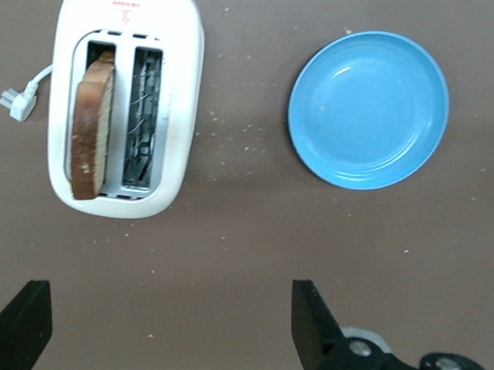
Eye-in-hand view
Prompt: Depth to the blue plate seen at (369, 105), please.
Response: 51.9 cm.

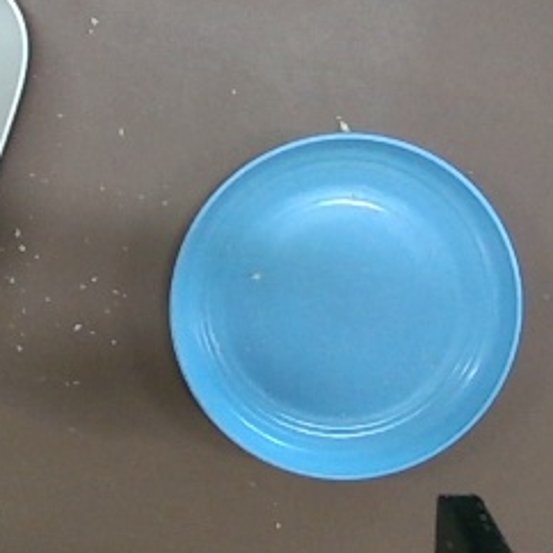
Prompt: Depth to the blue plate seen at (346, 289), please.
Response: 51.4 cm.

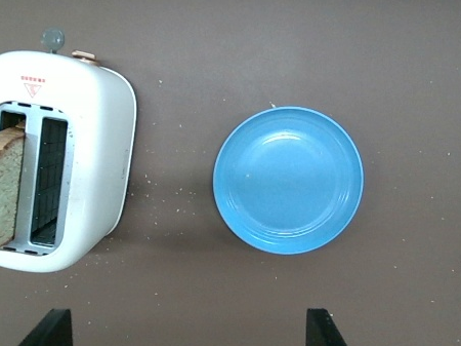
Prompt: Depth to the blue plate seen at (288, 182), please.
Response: 54.2 cm.

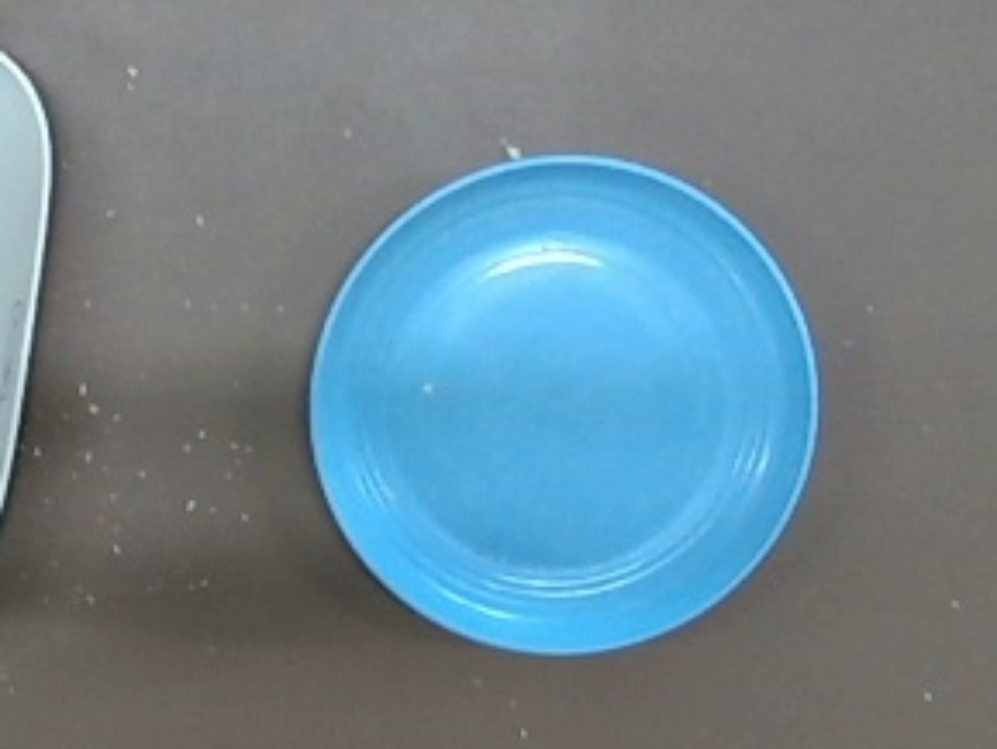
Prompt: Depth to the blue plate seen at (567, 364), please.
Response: 53.8 cm.

